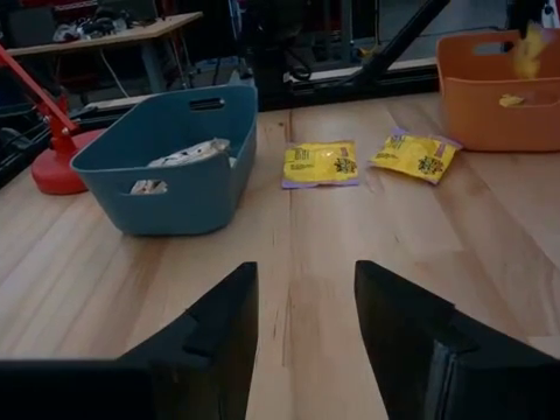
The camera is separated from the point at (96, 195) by 32.2 centimeters.
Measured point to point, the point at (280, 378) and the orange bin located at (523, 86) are 33.1 centimeters apart.
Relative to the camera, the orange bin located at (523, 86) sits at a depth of 34.9 centimeters.
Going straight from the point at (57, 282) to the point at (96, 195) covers 8.2 centimeters.
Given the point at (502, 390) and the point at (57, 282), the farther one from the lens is the point at (57, 282).
